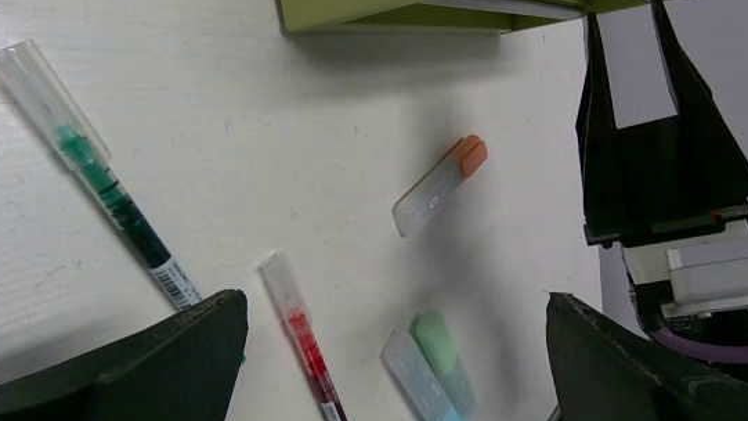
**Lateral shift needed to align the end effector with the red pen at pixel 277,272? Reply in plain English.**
The horizontal offset in the image from the tool tip to the red pen at pixel 277,272 is 6 cm left.

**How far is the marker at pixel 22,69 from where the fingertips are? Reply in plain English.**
Straight-line range from the fingertips to the marker at pixel 22,69: 13 cm.

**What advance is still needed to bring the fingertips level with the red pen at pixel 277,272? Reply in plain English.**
The forward distance from the fingertips along the approach axis to the red pen at pixel 277,272 is 7 cm.

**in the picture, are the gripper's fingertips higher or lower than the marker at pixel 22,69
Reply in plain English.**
In the picture, the gripper's fingertips appear lower than the marker at pixel 22,69.

